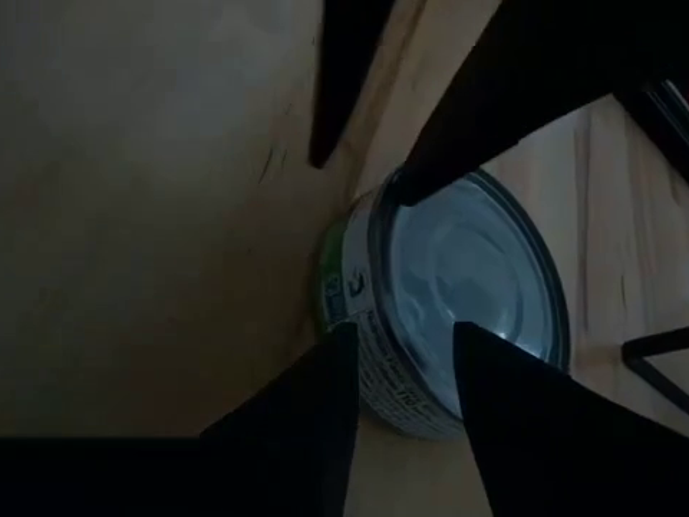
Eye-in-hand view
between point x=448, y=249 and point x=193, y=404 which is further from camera point x=448, y=249
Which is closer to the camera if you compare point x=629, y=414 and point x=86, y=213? point x=629, y=414
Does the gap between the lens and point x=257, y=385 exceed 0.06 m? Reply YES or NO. YES
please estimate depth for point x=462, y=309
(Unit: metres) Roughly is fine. 0.13 m
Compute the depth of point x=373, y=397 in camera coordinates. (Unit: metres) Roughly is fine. 0.13 m
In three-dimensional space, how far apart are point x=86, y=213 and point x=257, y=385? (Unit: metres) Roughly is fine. 0.06 m
